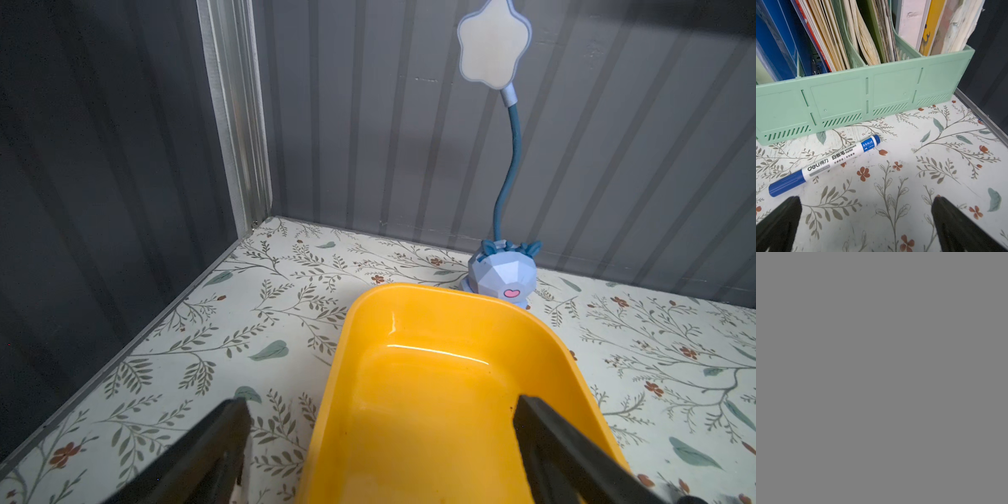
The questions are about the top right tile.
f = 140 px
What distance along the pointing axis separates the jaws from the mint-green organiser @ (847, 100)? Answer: around 13 centimeters
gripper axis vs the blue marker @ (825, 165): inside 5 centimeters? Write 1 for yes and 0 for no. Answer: 0
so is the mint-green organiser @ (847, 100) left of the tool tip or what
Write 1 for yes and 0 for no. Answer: 1
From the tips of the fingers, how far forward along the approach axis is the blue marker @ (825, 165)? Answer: around 8 centimeters
